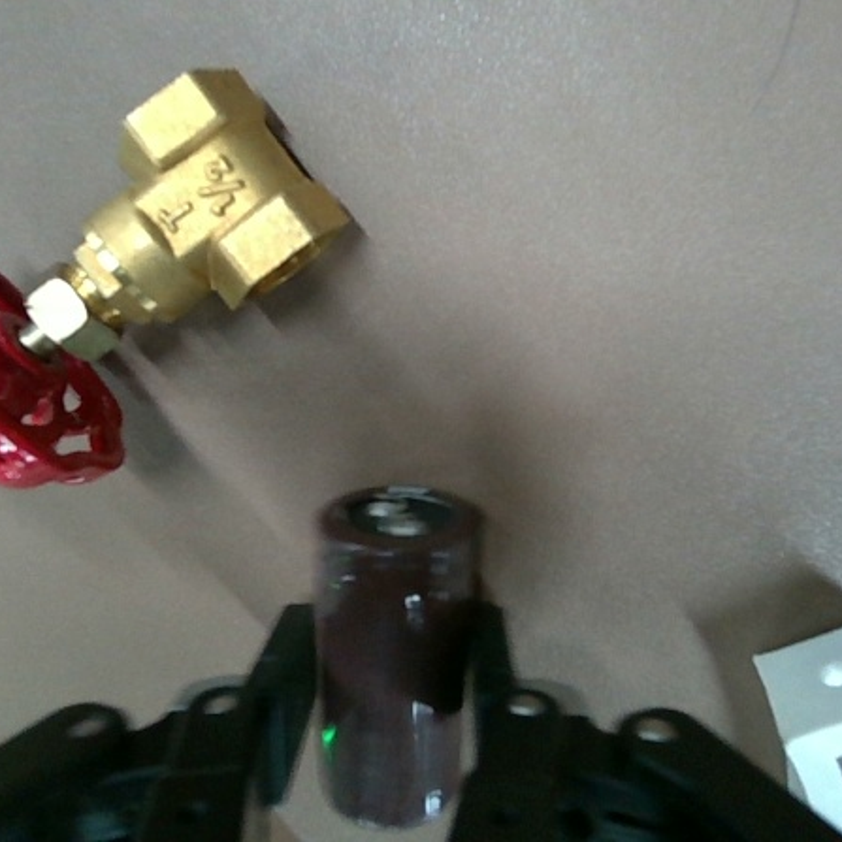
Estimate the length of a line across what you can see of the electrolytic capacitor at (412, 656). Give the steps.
Real size: about 3.0 cm
Opposite edges: (318, 655), (470, 658)
Size in pixels = sqrt((470 - 318)^2 + (658 - 655)^2) = 152 px
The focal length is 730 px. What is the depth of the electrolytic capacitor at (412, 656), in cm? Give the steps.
Distance = focal length * real size / size in pixels = 730 * 3.0 / 152 = 14.4 cm
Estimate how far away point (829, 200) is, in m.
0.129
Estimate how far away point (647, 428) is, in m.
0.143
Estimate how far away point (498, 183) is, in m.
0.135
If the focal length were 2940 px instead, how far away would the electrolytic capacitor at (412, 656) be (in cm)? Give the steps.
Distance = focal length * real size / size in pixels = 2940 * 3.0 / 152 = 58.0 cm
